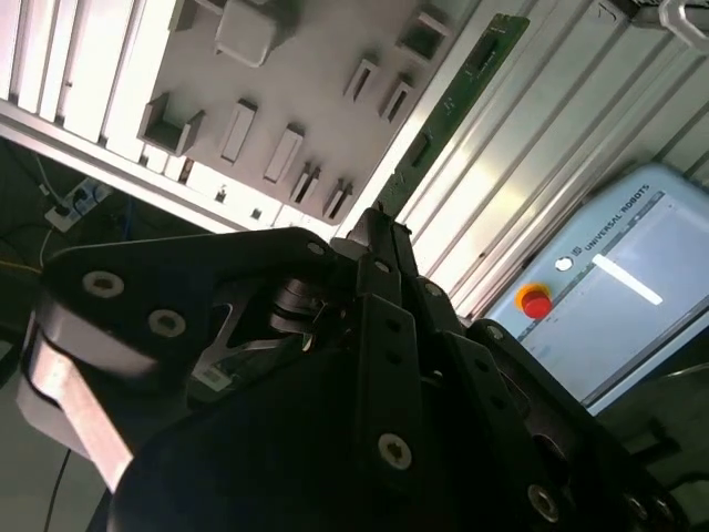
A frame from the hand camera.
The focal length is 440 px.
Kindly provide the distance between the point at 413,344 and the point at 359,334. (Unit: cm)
1.2 centimetres.
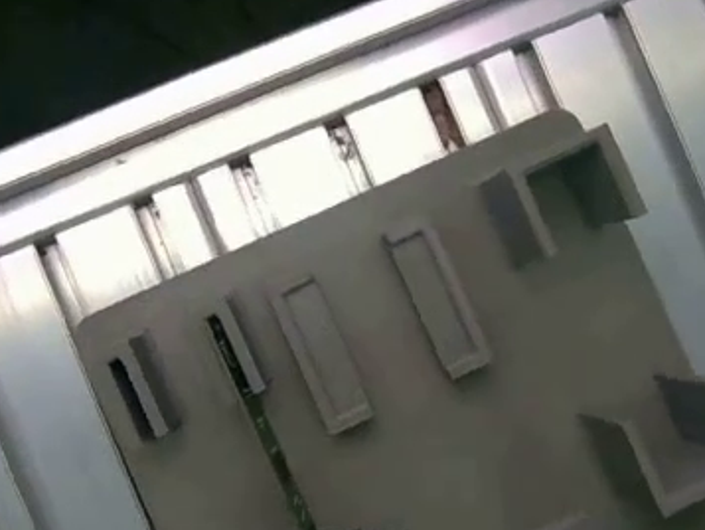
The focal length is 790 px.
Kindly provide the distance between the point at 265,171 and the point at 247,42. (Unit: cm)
89.4 centimetres.
